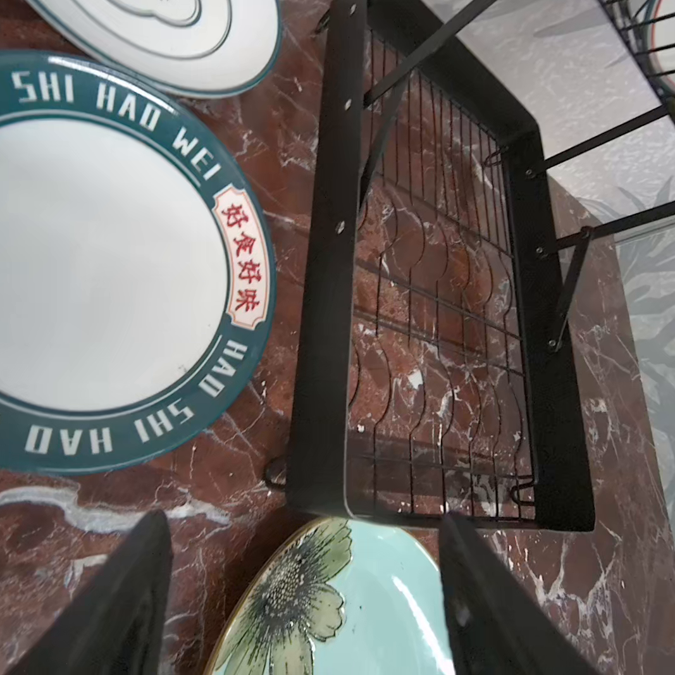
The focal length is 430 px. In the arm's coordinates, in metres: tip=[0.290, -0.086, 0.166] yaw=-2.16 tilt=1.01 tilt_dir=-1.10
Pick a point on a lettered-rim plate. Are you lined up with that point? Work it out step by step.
Lettered-rim plate: at (60, 267)
Spot straight below the gripper: (116, 500)
Gap right in the image ≈ -0.045 m
Gap up in the image ≈ 0.102 m
Image right, in the arm's axes = (cos(yaw), sin(yaw)) = (cos(-2.16), sin(-2.16)) = (-0.556, -0.831)
Image up, in the arm's axes = (-sin(yaw), cos(yaw)) = (0.831, -0.556)
Move = gap right × image right + gap up × image up = -0.045 × (-0.556, -0.831) + 0.102 × (0.831, -0.556) = (0.110, -0.019) m
New position = tip + move = (0.290, -0.086) + (0.110, -0.019) = (0.400, -0.105) m
Length of the move = √(0.110² + (-0.019)²) = 0.112 m
Lined up (within 0.02 m)? 0.112 ≥ 0.02, so no
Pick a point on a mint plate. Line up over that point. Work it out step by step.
Mint plate: at (336, 600)
Spot straight below the gripper: (116, 500)
Gap right in the image ≈ 0.134 m
Gap up in the image ≈ -0.056 m
Image right, in the arm's axes = (cos(yaw), sin(yaw)) = (cos(-2.16), sin(-2.16)) = (-0.556, -0.831)
Image up, in the arm's axes = (-sin(yaw), cos(yaw)) = (0.831, -0.556)
Move = gap right × image right + gap up × image up = 0.134 × (-0.556, -0.831) + (-0.056) × (0.831, -0.556) = (-0.121, -0.080) m
New position = tip + move = (0.290, -0.086) + (-0.121, -0.080) = (0.169, -0.166) m
Length of the move = √((-0.121)² + (-0.080)²) = 0.145 m
Lined up before the move (within 0.02 m)? 0.145 ≥ 0.02, so no
